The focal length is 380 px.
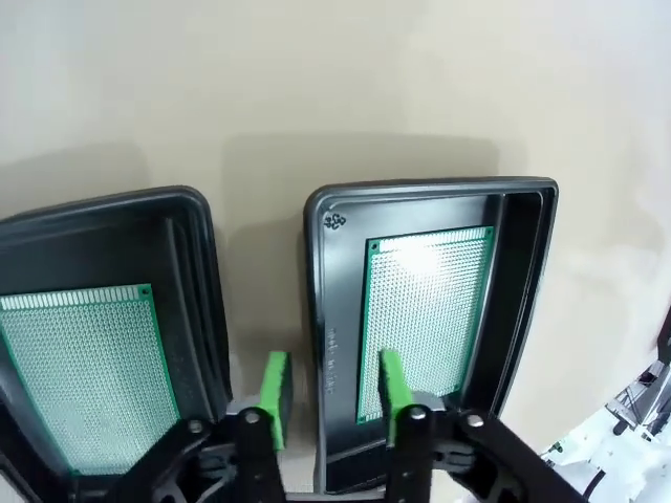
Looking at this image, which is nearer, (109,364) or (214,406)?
(109,364)

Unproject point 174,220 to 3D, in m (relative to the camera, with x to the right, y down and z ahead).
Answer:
(-0.061, -0.013, 0.133)

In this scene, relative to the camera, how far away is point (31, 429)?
0.137m

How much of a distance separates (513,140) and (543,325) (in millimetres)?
162

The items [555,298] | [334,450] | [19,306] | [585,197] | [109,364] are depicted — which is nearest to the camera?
[19,306]

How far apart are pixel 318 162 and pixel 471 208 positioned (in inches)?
3.43

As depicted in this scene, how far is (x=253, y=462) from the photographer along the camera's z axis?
0.094 metres

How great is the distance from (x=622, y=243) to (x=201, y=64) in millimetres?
373

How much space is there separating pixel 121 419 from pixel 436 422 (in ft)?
0.498

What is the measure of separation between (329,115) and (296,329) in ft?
0.327

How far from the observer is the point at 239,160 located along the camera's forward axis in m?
0.141

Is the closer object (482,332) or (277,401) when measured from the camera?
(277,401)

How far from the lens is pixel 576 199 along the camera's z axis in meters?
0.233

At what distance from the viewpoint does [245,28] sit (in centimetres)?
12.2

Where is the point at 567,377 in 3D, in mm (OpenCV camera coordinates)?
(249, 131, 339)

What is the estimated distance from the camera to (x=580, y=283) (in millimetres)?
276

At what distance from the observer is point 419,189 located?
0.474 ft

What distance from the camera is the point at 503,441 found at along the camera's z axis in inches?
3.75

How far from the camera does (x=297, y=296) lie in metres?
0.173

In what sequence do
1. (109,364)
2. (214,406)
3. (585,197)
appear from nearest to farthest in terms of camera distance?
1. (109,364)
2. (214,406)
3. (585,197)

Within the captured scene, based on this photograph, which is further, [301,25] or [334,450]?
[334,450]

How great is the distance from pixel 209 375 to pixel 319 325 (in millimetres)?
59

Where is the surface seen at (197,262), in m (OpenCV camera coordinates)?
(-0.046, 0.002, 0.121)
